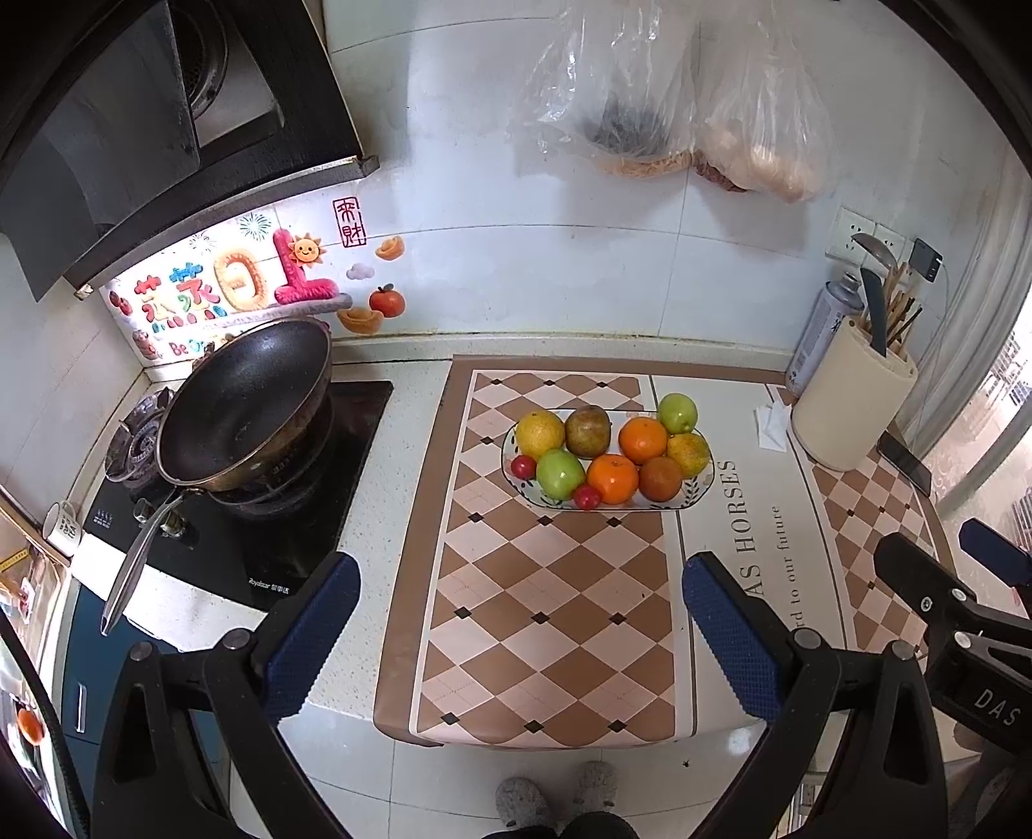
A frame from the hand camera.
Seen from the reverse side of a transparent slide of this photo, which side of the black wok at 245,406 is the yellow citrus at 538,434 on: left or right?

left

Is the strip of image to the left of the patterned oval plate at 703,481 narrower than the strip to its right?

no

After turning the printed photo 180 degrees, which side of the brown fruit at 587,430 is the black wok at 245,406 on, left or right?

right

Sliding the patterned oval plate at 703,481 straight sideways out of the frame, which way is the longer trip, right or left?

left

